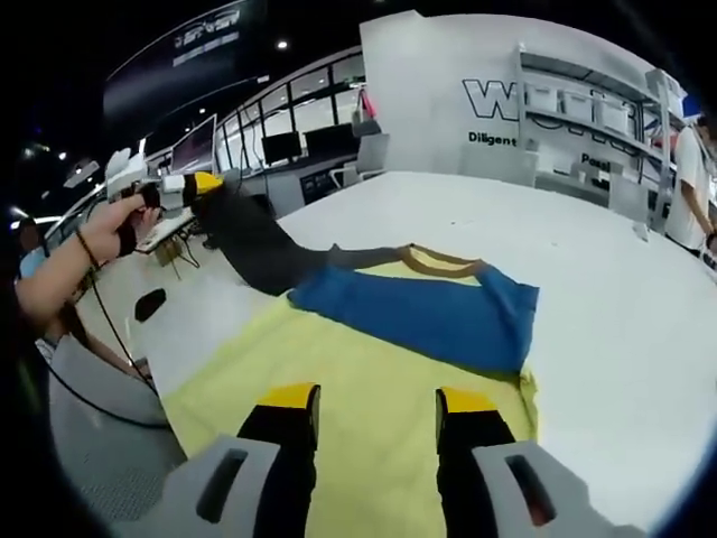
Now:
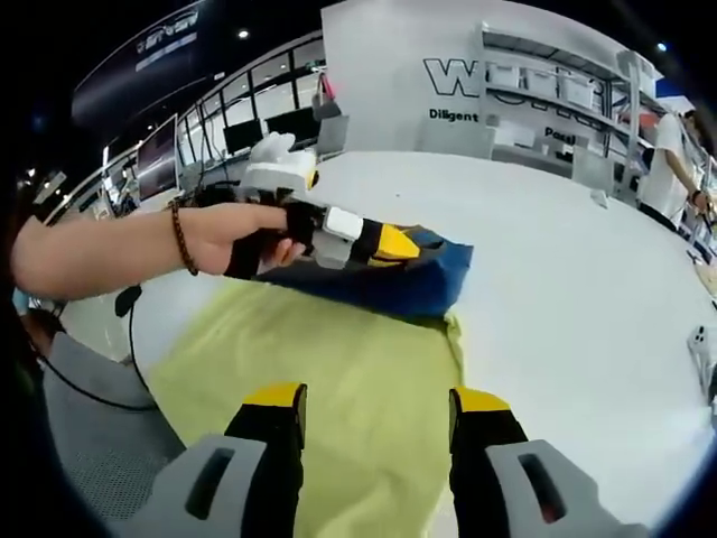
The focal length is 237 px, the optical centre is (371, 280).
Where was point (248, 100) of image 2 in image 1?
[286, 112]
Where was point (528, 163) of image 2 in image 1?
[567, 191]
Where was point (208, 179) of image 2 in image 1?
[247, 187]
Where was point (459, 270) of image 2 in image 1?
[526, 313]
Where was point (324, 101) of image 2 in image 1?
[364, 118]
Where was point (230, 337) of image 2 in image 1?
[267, 375]
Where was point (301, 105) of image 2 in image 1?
[341, 121]
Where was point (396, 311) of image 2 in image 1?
[466, 361]
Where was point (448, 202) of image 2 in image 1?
[505, 234]
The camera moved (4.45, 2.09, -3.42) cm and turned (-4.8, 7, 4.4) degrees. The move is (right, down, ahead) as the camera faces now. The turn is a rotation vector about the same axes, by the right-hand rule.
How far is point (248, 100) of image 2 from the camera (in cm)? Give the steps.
In image 1: (286, 112)
Lens distortion: too large to triangulate
Estimated depth ≈ 299.3 cm
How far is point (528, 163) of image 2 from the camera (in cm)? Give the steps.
In image 1: (567, 191)
Lens distortion: too large to triangulate
Estimated depth ≈ 151.9 cm
